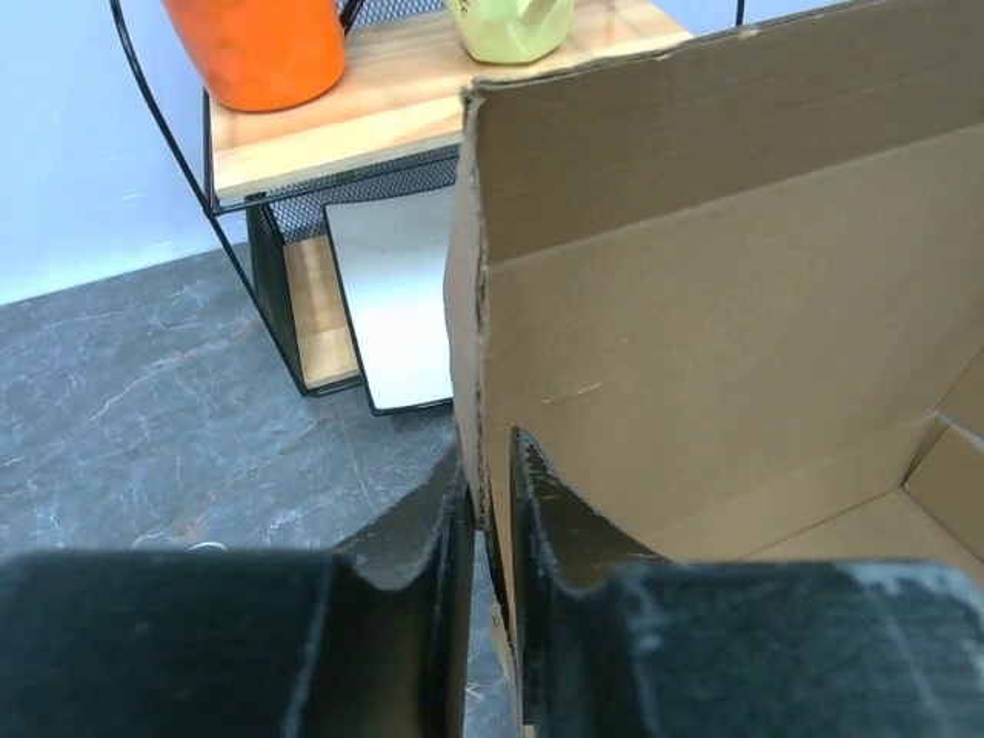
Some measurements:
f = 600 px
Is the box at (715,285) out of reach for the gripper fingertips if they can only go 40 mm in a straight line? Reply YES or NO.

YES.

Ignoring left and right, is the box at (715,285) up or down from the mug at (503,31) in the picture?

down

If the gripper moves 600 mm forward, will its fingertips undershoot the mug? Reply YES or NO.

NO.

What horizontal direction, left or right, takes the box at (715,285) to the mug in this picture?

left

